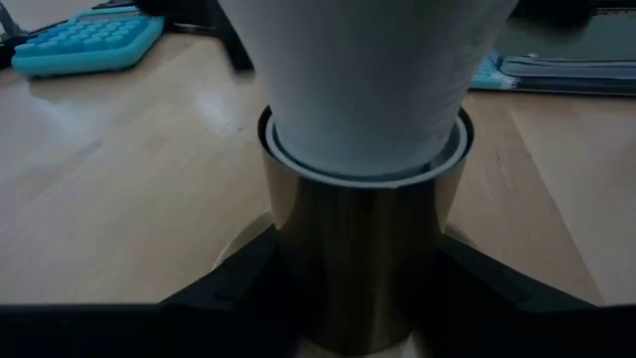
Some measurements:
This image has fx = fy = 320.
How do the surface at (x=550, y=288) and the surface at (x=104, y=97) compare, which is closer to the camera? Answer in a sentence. Between the surface at (x=550, y=288) and the surface at (x=104, y=97), the one that comes first in depth is the surface at (x=550, y=288).
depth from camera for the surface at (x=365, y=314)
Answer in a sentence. The camera's distance to the surface at (x=365, y=314) comes out to 80 millimeters.
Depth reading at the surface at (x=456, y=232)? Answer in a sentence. The camera sees the surface at (x=456, y=232) at a depth of 135 millimeters.
